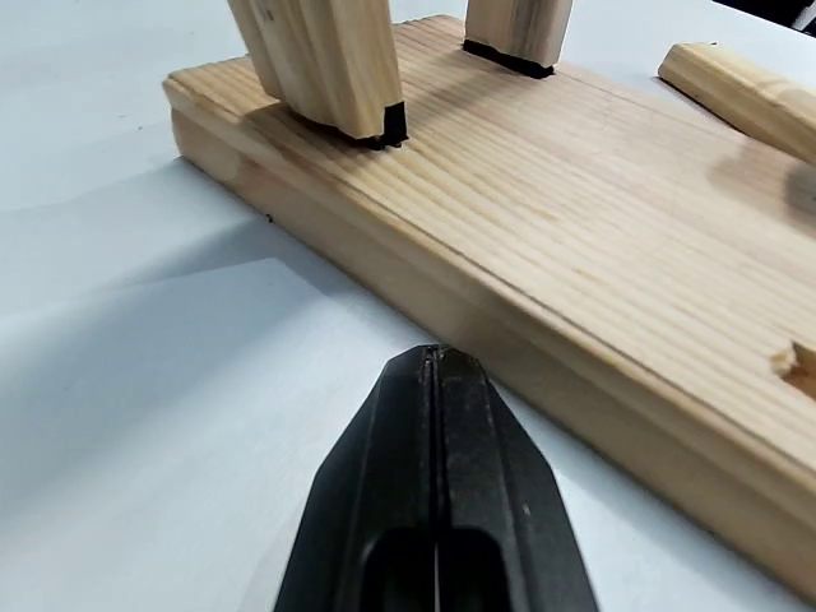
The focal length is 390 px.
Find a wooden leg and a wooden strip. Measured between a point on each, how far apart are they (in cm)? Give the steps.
Wooden leg: at (514, 32), depth: about 16.6 cm
Wooden strip: at (565, 223), depth: about 10.0 cm
Difference across the image: about 10.0 cm
Depth difference = 16.6 - 10.0 = 6.6 cm
Distance = sqrt(difference across the image^2 + depth difference^2) = sqrt(10.0^2 + 6.6^2) = 12.0 cm
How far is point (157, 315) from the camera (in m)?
0.10
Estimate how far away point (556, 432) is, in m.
0.09
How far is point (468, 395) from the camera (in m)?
0.07
